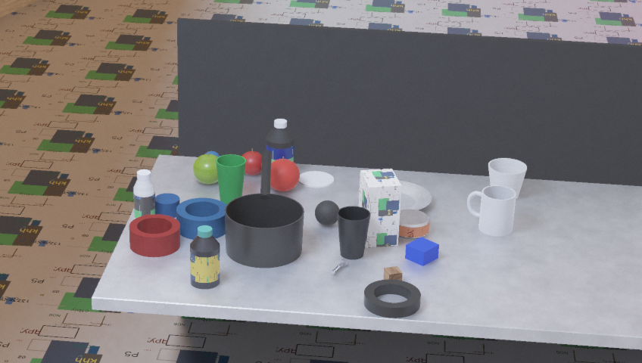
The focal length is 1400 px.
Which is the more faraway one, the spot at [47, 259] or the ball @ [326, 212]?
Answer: the spot at [47, 259]
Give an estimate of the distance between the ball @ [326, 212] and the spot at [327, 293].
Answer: 0.29 m
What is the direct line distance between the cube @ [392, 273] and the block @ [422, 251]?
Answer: 0.11 m
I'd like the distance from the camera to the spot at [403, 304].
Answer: 2.78 m
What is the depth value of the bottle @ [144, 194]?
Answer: 3.07 m
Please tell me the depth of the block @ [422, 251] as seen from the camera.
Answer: 2.97 m
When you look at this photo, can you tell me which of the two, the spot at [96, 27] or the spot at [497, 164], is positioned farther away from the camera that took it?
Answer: the spot at [96, 27]
